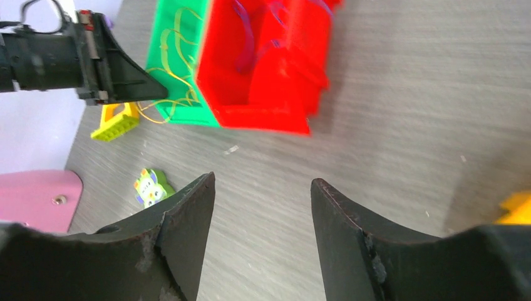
<question>In a straight line, how far is the small green toy @ column 153, row 188 from the fingertips?</question>
<answer>Distance from the claw tips to the small green toy @ column 153, row 188 is estimated at 305 mm.</answer>
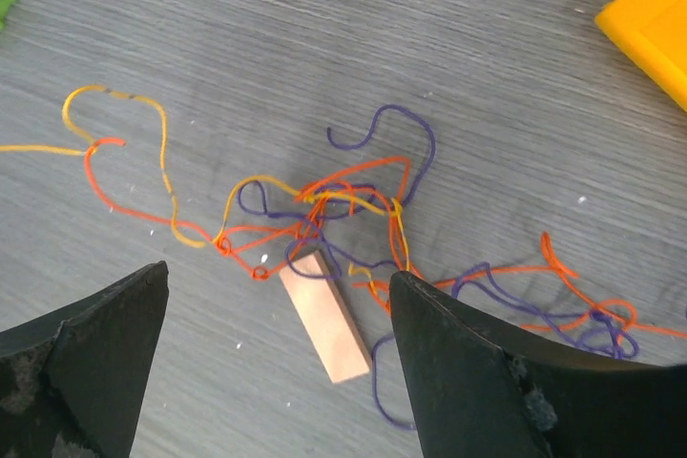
<question>In a straight line, how far is the small wooden block @ column 317, row 301 from the fingertips?</question>
<answer>Distance from the claw tips to the small wooden block @ column 317, row 301 is estimated at 95 mm.</answer>
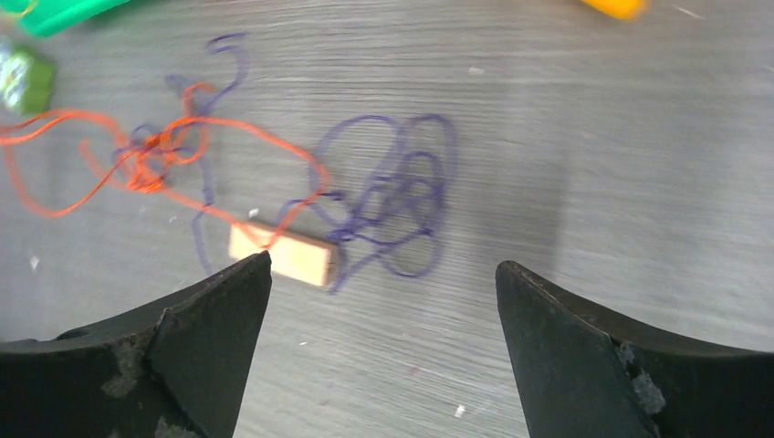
<question>In a straight line, how far is the green owl-faced block @ column 27, row 72 from the fingertips?</question>
<answer>Distance from the claw tips to the green owl-faced block @ column 27, row 72 is estimated at 384 mm.</answer>
